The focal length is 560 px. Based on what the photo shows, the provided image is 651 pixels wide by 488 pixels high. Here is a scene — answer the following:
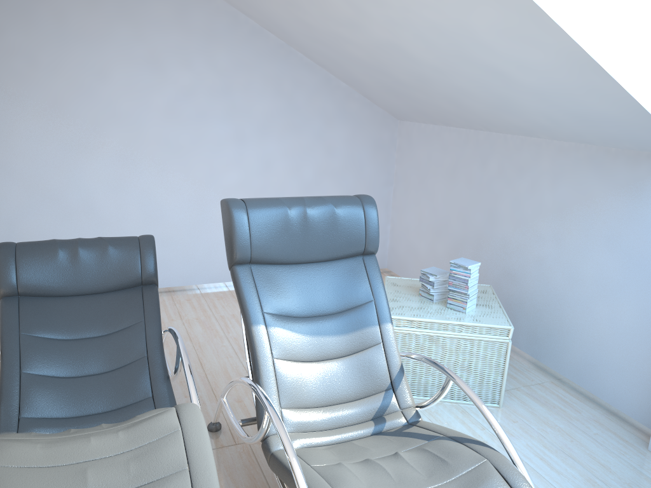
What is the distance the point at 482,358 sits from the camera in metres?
3.23

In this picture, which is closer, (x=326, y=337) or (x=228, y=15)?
(x=326, y=337)

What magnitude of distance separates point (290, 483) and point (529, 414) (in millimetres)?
1870

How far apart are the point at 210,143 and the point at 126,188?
0.76m

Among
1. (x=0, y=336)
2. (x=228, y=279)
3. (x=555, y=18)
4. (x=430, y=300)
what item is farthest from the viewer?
(x=228, y=279)

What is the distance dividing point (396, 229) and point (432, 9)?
9.71 ft

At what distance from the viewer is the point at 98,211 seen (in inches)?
176

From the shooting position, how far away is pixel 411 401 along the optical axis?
8.09 feet

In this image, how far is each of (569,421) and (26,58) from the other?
4.29m

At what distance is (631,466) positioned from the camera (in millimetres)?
2812

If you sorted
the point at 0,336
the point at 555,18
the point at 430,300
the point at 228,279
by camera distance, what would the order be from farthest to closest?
the point at 228,279 → the point at 430,300 → the point at 0,336 → the point at 555,18

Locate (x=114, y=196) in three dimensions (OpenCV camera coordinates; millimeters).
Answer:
(-1684, -377, 4492)

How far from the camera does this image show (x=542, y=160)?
145 inches

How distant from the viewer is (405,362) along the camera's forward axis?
10.8ft

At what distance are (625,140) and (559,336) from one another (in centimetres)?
131

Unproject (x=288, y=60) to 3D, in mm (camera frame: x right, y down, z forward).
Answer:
(-308, -1552, 4756)

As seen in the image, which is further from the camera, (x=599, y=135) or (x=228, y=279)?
(x=228, y=279)

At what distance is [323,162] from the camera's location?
5119 millimetres

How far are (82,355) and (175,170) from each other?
7.72 feet

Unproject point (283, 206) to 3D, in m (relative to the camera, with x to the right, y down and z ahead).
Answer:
(-0.19, -0.17, 2.54)

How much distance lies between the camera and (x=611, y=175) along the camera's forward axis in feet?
10.5

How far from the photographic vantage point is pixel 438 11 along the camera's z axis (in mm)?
2659

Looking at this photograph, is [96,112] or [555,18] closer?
[555,18]
